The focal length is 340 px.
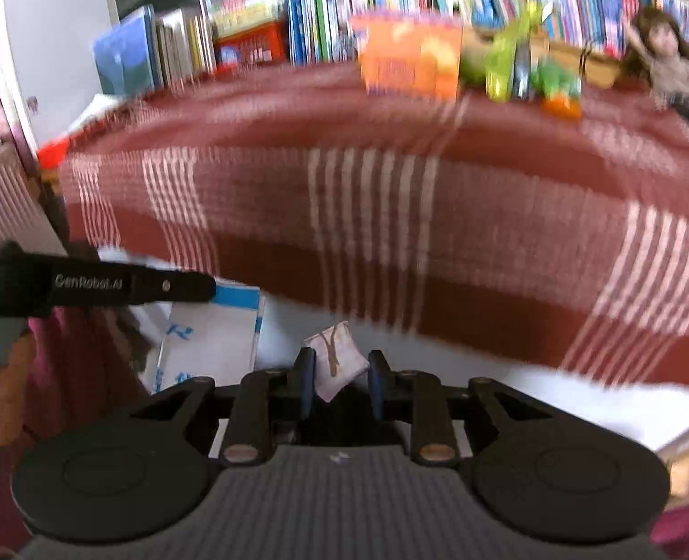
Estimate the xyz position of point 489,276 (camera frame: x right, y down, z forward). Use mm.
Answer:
(92, -2, 201)

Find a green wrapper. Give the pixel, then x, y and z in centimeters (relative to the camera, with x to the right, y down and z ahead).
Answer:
[502, 73], at (17.0, -22.0, 28.3)

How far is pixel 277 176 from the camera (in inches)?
9.14

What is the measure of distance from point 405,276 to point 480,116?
0.511 ft

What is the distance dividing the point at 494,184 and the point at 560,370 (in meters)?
0.159

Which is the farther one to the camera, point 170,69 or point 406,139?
point 170,69

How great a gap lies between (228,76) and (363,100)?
49.7 centimetres

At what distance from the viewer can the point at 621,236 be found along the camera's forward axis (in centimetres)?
14.3

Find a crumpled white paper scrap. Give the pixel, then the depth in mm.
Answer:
[338, 362], 131 mm

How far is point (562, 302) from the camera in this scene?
18.4 cm

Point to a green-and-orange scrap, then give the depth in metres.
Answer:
[557,91], 0.246 metres

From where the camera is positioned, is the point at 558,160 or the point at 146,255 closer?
the point at 558,160

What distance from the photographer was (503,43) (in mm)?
263

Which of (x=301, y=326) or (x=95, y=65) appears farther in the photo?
(x=95, y=65)

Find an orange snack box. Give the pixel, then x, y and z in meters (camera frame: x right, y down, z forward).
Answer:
[407,63], at (0.067, -0.227, 0.298)

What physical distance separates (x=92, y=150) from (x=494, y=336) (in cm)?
54.8

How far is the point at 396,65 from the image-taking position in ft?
1.007

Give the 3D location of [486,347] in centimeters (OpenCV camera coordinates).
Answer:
(10.9, 5.2, 24.0)

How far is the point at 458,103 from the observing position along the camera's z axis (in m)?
0.283

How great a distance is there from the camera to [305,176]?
22.3cm

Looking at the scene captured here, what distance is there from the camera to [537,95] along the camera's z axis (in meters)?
0.282
